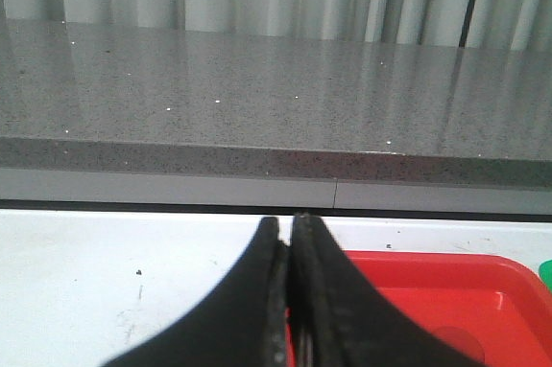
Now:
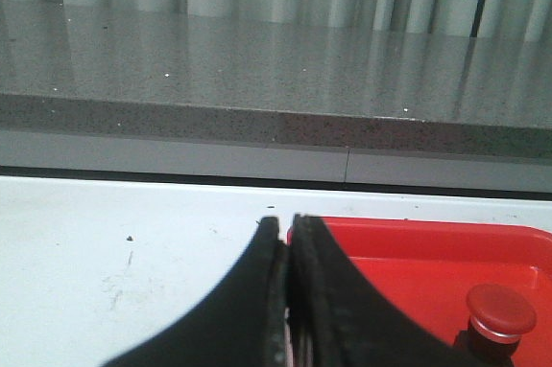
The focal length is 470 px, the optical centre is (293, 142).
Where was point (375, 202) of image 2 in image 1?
[361, 228]
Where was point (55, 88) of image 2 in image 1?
[66, 130]
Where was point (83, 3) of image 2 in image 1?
[84, 21]
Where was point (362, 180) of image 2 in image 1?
[349, 206]
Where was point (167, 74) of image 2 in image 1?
[168, 108]
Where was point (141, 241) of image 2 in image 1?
[149, 275]
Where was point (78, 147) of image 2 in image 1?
[88, 182]
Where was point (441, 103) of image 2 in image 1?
[422, 132]
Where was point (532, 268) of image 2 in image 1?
[497, 293]
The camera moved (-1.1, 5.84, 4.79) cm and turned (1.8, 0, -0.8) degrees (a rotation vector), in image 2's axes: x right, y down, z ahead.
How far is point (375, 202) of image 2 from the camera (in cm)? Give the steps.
In image 1: (361, 228)
Lens distortion: small
With the camera's turn undone = (361, 228) rotated by (-1.8, 0, 0.8) degrees = (360, 244)
Shift in y = 244 - 202 = 42 px
Pixels from centre = 244 - 142 = 102 px
Depth = (focal length × move down - pixels from centre × move ahead) / shift = (470 × 5.84 - 102 × 4.79) / 42 = (2744.8 - 488.58) / 42 = 2256.22 / 42 = 53.7 cm
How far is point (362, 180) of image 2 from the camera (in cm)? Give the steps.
In image 1: (349, 206)
Lens distortion: small
With the camera's turn undone = (349, 206) rotated by (-1.8, 0, 0.8) degrees = (348, 222)
Shift in y = 222 - 180 = 42 px
Pixels from centre = 222 - 142 = 80 px
Depth = (focal length × move down - pixels from centre × move ahead) / shift = (470 × 5.84 - 80 × 4.79) / 42 = (2744.8 - 383.2) / 42 = 2361.6 / 42 = 56.2 cm
